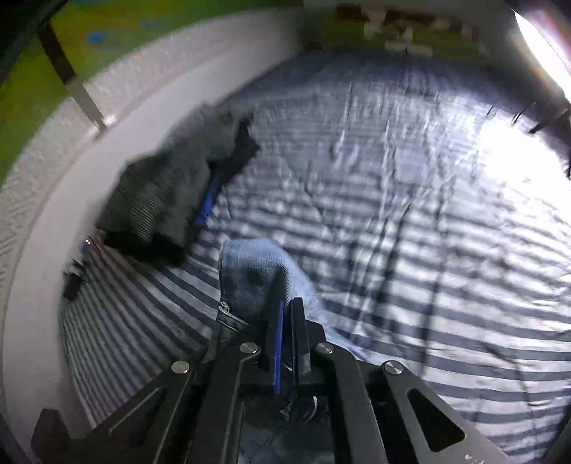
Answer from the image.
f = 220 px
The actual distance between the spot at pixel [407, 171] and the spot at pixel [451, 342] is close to 217 millimeters.
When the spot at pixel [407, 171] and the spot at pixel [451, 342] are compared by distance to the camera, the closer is the spot at pixel [451, 342].
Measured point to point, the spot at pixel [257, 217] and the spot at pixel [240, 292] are 163 millimeters apart.
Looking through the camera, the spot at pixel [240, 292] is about 137 millimeters away.
